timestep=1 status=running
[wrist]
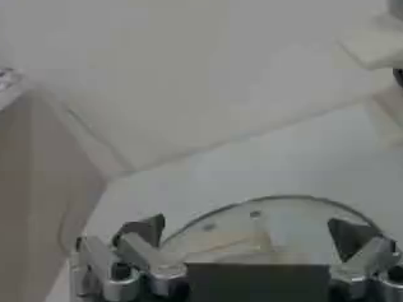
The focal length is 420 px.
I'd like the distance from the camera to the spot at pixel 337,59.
approx. 0.623 m
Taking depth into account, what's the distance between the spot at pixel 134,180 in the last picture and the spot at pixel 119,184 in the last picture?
approx. 0.030 m
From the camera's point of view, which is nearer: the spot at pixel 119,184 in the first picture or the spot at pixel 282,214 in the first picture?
the spot at pixel 282,214 in the first picture
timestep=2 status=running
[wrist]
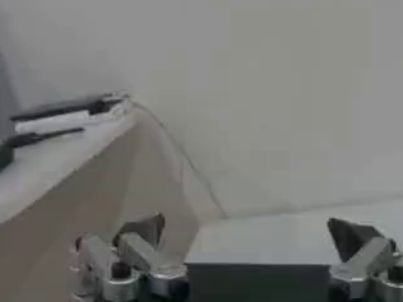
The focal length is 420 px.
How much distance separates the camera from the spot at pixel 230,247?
approx. 0.621 m
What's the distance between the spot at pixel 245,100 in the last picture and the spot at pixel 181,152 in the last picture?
approx. 0.139 m
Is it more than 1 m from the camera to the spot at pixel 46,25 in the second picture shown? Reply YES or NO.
NO
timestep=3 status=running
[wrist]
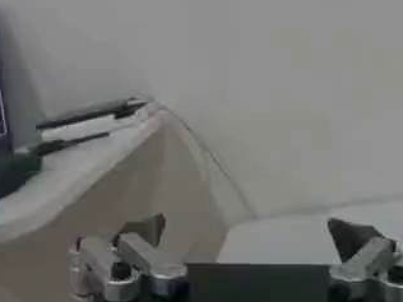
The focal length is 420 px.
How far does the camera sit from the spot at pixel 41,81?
approx. 0.745 m
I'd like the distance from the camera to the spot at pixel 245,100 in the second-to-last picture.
approx. 0.642 m
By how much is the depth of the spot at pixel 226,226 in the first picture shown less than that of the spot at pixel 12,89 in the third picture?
0.296 m
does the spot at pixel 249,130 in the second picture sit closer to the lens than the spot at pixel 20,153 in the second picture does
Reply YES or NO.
NO
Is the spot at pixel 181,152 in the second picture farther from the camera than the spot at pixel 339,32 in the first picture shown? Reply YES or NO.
YES
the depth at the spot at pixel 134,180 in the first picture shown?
approx. 0.712 m
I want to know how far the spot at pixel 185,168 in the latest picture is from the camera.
approx. 0.706 m
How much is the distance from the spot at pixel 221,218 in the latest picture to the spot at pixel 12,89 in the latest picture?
approx. 0.439 m
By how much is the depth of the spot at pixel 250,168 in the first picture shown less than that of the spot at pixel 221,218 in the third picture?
0.118 m
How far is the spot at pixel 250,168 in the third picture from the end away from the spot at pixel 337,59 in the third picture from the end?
approx. 0.217 m
